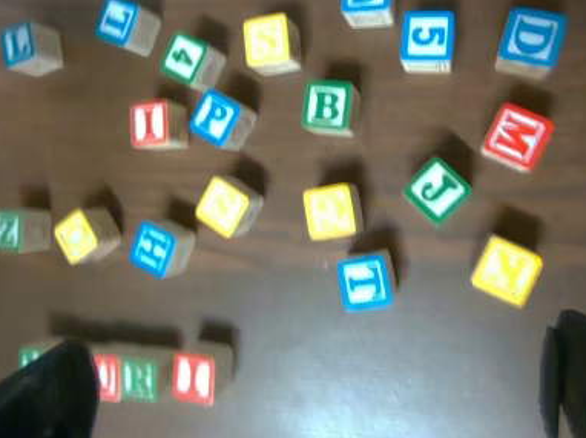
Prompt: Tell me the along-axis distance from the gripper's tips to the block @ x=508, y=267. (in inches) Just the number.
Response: 6.5

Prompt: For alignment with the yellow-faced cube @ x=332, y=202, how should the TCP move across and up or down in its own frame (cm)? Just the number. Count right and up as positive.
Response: 1.3, -6.8

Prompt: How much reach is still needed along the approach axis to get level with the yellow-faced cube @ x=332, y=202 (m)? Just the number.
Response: 0.207

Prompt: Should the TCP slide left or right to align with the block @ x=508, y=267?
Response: right

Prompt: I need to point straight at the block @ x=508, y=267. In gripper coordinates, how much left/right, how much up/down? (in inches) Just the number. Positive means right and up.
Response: 4.4, -3.4

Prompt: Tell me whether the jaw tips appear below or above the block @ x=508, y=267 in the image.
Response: below

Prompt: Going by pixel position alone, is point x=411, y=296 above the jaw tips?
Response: yes

